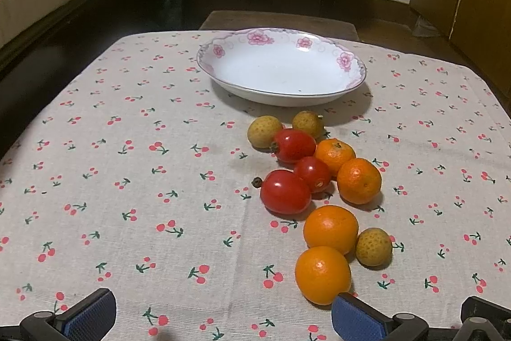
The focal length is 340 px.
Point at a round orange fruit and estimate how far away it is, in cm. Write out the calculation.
Location: (323, 275)
Opposite edges: (300, 291), (344, 256)
Size in pixels = √((344 − 300)² + (291 − 256)²) = 56 px
Real size ≈ 3.2 cm
Depth = focal length × real size ÷ size in pixels = 340 × 3.2 ÷ 56 = 19.4 cm
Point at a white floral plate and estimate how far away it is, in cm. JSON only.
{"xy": [283, 67], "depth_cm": 37.2}
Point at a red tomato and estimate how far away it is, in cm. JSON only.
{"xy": [293, 144], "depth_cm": 25.7}
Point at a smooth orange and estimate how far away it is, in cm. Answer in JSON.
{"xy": [358, 177], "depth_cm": 22.7}
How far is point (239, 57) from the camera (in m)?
0.38
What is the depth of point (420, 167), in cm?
27.0
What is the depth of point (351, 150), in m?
0.25
